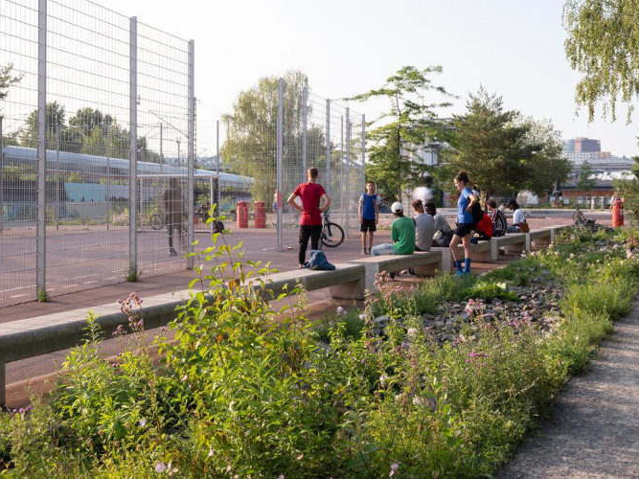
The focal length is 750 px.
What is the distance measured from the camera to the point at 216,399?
321 cm

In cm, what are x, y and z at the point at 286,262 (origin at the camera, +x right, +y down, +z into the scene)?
(-68, 47, 1577)

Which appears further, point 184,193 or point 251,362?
point 184,193

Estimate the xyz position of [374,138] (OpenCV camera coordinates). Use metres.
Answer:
(2.14, -3.97, 29.63)

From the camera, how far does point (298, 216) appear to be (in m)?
21.5

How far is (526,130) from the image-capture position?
68143 mm

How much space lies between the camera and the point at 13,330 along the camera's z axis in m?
5.35

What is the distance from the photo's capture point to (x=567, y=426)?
15.0ft

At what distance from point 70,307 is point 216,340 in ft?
20.2

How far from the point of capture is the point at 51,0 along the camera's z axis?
9.99 m

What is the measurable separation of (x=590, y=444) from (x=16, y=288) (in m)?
7.71

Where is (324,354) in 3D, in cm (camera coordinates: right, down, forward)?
(3, 63, 415)

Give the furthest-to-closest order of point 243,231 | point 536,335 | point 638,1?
point 243,231 > point 638,1 > point 536,335

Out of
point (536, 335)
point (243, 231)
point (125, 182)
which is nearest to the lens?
point (536, 335)

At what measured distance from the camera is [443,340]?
707 centimetres

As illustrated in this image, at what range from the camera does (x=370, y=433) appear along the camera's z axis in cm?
365

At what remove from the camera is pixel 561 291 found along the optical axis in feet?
33.3

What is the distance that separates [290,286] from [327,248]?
11818 millimetres

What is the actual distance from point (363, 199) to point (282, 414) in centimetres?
1385

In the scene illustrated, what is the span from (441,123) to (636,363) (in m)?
24.5

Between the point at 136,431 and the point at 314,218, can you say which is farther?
the point at 314,218

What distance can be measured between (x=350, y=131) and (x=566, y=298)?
1666cm

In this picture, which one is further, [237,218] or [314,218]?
[237,218]
